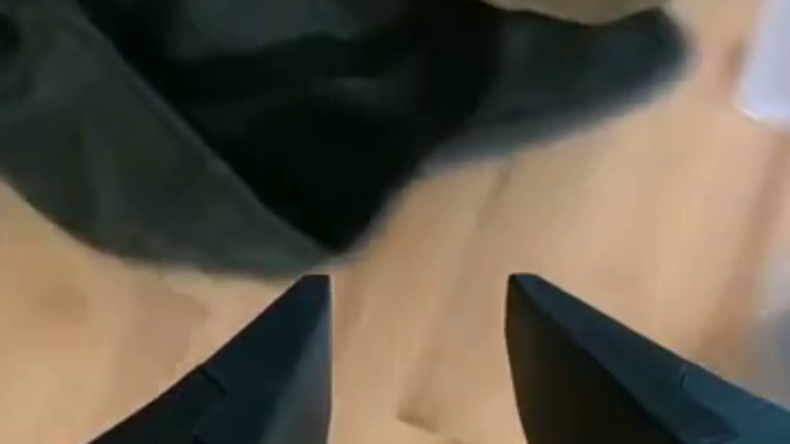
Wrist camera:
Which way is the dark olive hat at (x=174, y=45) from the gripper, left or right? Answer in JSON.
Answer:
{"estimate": "left"}
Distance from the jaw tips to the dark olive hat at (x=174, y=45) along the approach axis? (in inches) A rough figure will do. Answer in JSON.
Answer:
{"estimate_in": 7}
